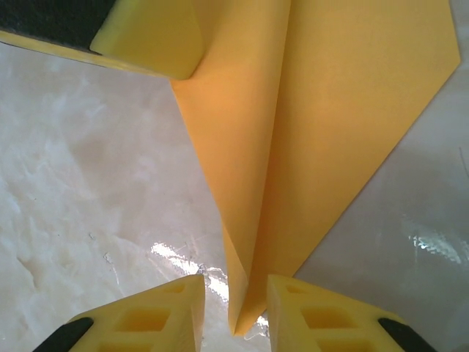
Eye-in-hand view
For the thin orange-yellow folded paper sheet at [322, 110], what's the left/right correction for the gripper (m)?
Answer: Something like 0.034 m right.
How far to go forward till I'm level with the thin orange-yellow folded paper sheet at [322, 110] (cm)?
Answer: Still 4.4 cm.
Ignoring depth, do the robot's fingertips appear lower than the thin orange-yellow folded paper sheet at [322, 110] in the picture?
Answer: Yes.
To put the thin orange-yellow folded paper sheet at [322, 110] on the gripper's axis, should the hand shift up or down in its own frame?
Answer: Move the gripper up.
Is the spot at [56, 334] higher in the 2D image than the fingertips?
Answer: No.
